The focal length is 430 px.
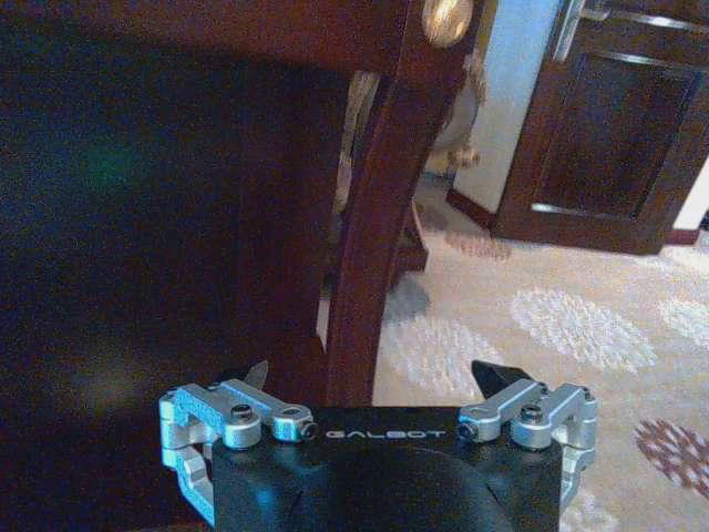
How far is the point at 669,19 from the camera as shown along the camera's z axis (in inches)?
58.51
